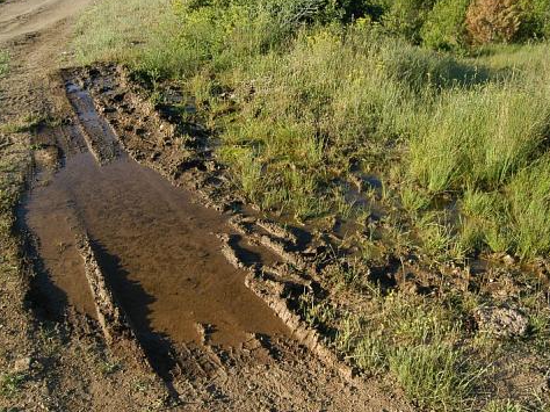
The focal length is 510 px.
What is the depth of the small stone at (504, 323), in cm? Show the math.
Edges: (476, 319), (528, 322)
Physical size ≈ 33.5 cm
Apparent size = sqrt((528 - 476)^2 + (322 - 319)^2) = 52 px
Distance = focal length * physical size / apparent size = 510 * 33.5 / 52 = 328.6 cm
